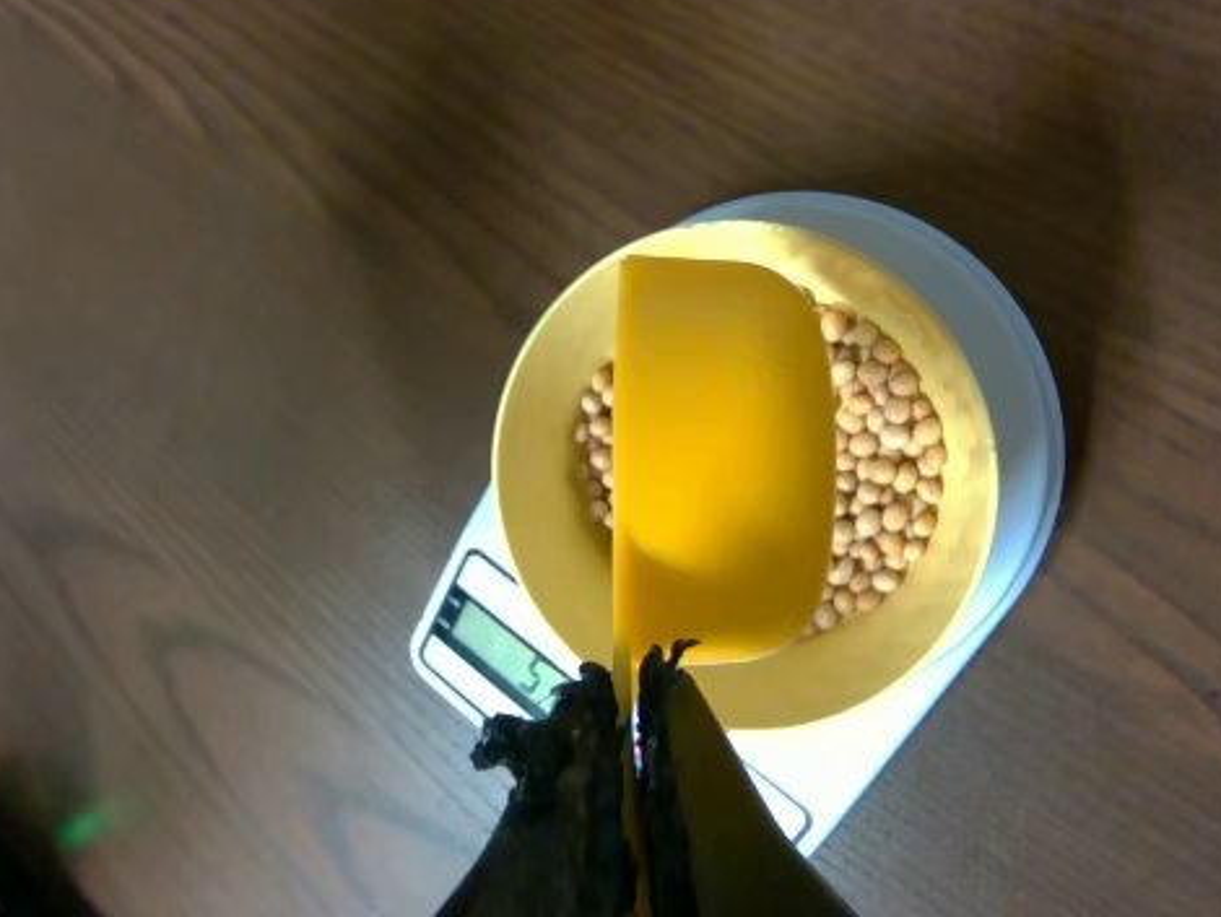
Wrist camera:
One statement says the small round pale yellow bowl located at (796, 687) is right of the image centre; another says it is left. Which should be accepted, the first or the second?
the first
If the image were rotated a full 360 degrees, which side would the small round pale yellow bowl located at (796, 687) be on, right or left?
right
